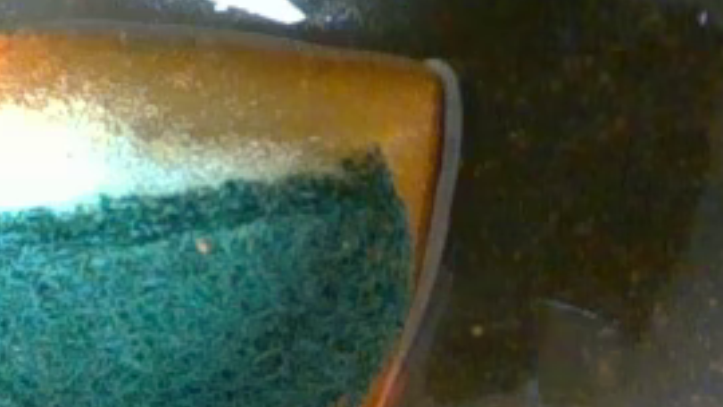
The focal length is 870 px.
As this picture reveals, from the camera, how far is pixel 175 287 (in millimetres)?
67

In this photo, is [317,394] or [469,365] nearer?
[317,394]

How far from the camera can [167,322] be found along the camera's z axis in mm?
67

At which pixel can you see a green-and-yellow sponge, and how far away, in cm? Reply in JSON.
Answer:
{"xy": [116, 325], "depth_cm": 6.7}

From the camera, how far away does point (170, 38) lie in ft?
0.266

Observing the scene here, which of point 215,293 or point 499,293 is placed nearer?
point 215,293

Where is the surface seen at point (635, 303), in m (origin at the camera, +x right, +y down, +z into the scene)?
(0.026, 0.010, 0.091)

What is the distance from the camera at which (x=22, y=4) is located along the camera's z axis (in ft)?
0.260

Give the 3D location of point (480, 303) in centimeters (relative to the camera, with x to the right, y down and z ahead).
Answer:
(1.1, 1.0, 9.2)

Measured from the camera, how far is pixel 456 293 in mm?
92

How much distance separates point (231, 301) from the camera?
0.224 feet

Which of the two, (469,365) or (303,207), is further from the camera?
(469,365)

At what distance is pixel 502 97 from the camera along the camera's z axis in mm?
81

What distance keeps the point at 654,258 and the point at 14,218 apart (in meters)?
0.059

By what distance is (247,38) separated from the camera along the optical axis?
0.082 meters

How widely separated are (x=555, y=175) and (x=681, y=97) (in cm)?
1.2

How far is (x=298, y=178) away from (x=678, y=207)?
3.7 centimetres
